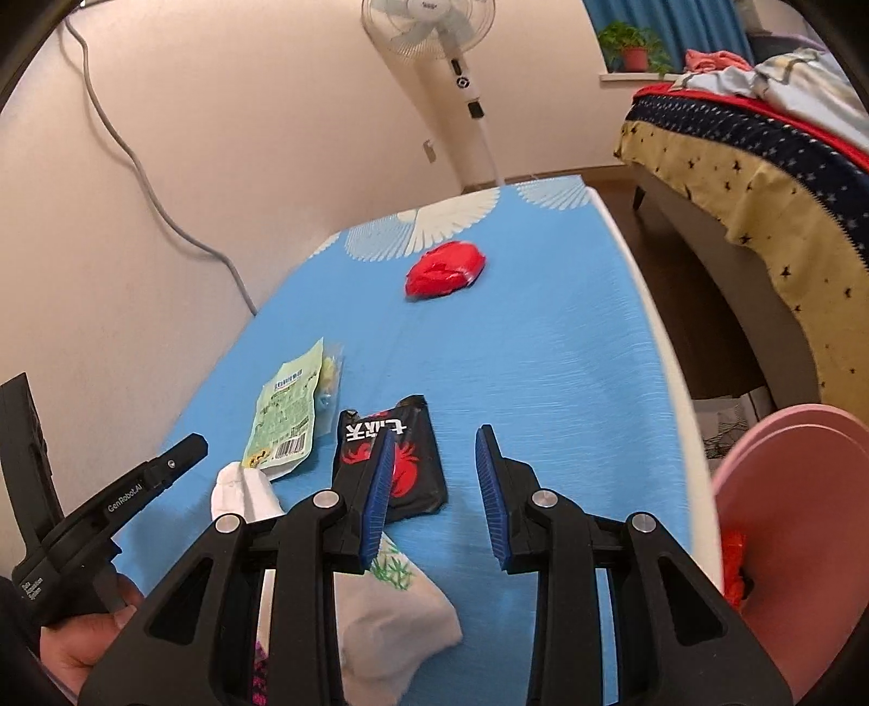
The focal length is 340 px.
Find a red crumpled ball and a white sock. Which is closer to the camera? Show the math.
Red crumpled ball: pixel (446, 268), depth ≈ 30.2 cm
White sock: pixel (380, 597), depth ≈ 11.0 cm
Compare the depths: 11.0 < 30.2
Answer: white sock
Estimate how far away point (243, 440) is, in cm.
25.8
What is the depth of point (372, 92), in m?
0.741
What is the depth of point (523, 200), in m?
0.407
